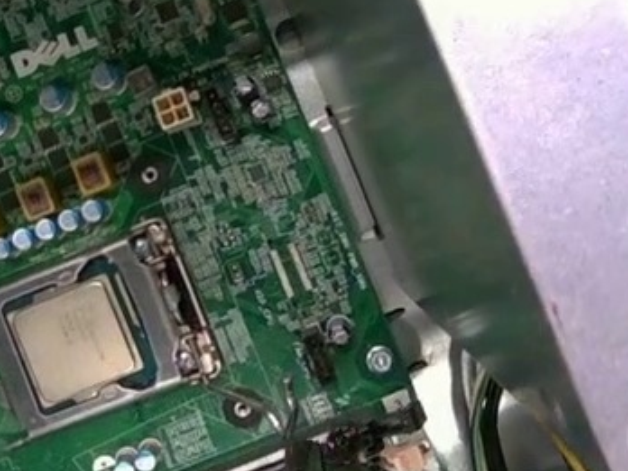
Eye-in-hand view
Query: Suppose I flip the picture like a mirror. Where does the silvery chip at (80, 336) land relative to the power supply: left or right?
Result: right
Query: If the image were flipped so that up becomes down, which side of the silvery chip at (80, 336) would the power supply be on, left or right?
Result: right
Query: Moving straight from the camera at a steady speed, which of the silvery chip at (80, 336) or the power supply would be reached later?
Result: the silvery chip
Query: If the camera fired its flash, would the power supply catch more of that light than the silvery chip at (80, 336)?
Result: yes
